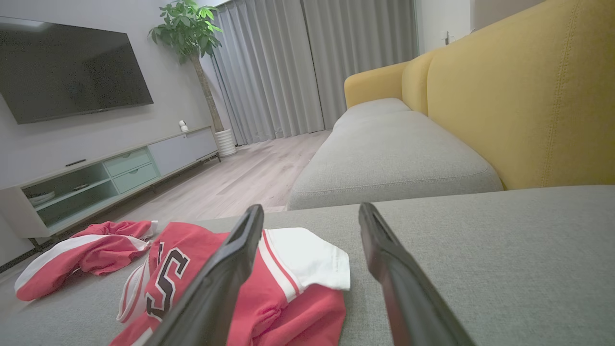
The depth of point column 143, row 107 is 2.58 m.
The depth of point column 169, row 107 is 2.91 m.
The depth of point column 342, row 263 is 0.25 m.
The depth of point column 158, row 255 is 0.23 m.
